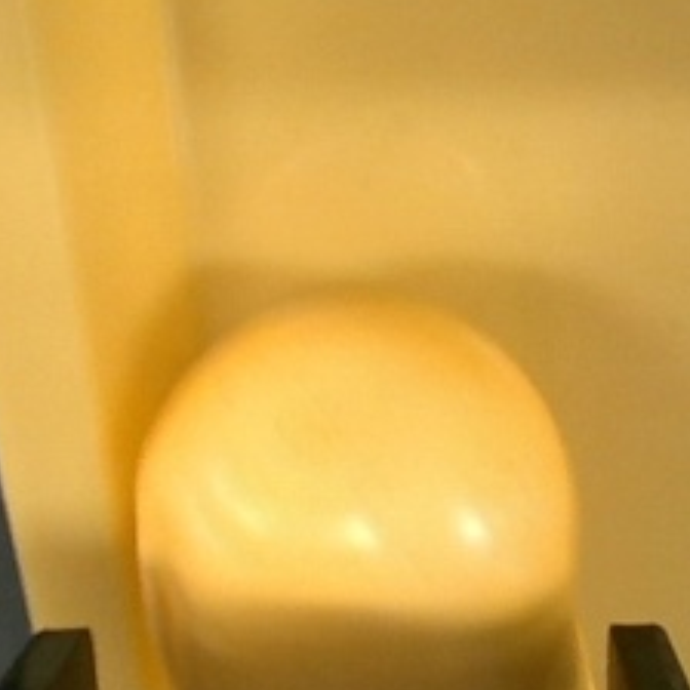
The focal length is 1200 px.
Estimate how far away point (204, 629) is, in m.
0.146
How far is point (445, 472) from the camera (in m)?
0.138
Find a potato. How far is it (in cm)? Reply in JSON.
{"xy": [361, 577], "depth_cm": 14.1}
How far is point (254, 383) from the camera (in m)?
0.145
